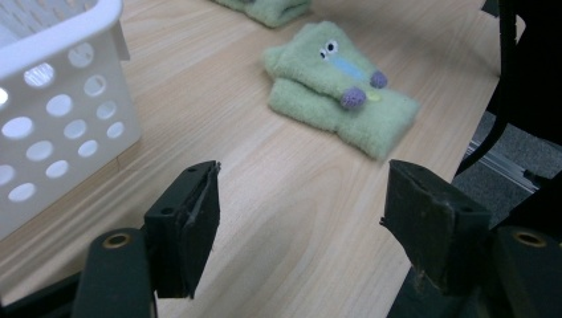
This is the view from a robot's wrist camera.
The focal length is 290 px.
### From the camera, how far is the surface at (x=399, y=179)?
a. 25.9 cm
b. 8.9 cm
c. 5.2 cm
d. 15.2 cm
b. 8.9 cm

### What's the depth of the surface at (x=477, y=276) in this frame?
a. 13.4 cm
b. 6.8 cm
b. 6.8 cm

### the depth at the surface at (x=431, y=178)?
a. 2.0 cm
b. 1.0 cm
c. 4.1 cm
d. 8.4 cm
d. 8.4 cm

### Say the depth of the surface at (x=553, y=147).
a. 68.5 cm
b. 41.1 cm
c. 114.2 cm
c. 114.2 cm

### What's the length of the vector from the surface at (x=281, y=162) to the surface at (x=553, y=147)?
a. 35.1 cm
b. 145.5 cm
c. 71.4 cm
b. 145.5 cm

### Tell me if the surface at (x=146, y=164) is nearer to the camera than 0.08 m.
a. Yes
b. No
b. No

